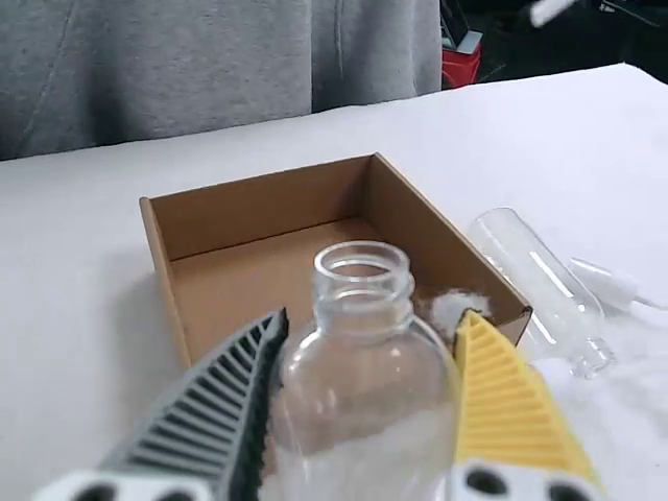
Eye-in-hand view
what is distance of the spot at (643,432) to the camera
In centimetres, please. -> 22.8
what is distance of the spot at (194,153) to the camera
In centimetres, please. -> 45.1
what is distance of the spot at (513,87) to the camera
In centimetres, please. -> 60.2
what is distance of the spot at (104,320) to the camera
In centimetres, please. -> 28.8
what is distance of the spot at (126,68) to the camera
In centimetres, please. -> 40.8
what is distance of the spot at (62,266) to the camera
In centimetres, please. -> 33.0
